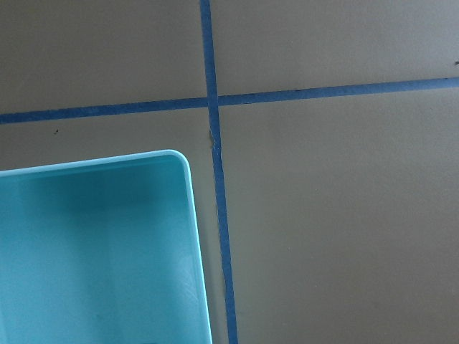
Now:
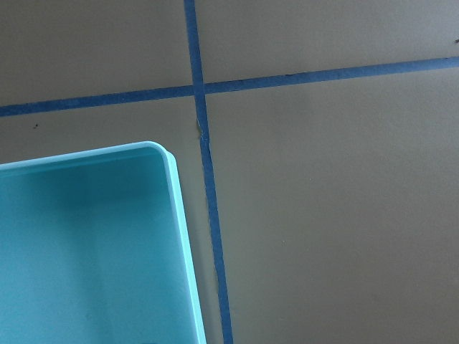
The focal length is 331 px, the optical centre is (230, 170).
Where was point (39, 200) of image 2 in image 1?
[56, 202]
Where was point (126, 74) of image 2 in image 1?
[144, 85]
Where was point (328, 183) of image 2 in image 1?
[332, 194]
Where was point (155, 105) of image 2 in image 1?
[171, 115]
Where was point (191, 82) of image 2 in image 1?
[205, 94]
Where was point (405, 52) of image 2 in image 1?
[408, 72]
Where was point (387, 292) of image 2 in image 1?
[387, 300]
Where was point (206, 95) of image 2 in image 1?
[220, 107]
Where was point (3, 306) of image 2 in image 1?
[16, 305]
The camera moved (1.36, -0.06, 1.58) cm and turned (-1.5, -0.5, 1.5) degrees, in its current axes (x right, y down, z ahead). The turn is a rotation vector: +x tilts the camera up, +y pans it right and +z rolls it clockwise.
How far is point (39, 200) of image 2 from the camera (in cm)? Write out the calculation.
Match in image 1: (56, 202)
Lens distortion: small
Without the rotation = (56, 202) rotated by (1.5, 0.5, -1.5) degrees = (61, 198)
Disparity in x = 61 - 39 = 22 px
Pixels from centre = 61 - 230 = -169 px
Depth = (focal length * move right - pixels from centre * move ahead) / disparity = (331 * 1.36 - (-169) * 1.58) / 22 = (450.16 - (-267.02)) / 22 = 717.18 / 22 = 32.6 cm
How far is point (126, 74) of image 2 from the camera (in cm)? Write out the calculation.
Match in image 1: (144, 85)
Lens distortion: small
Without the rotation = (144, 85) rotated by (1.5, 0.5, -1.5) degrees = (144, 78)
Disparity in x = 144 - 126 = 18 px
Pixels from centre = 144 - 230 = -86 px
Depth = (focal length * move right - pixels from centre * move ahead) / disparity = (331 * 1.36 - (-86) * 1.58) / 18 = (450.16 - (-135.88)) / 18 = 586.04 / 18 = 32.6 cm
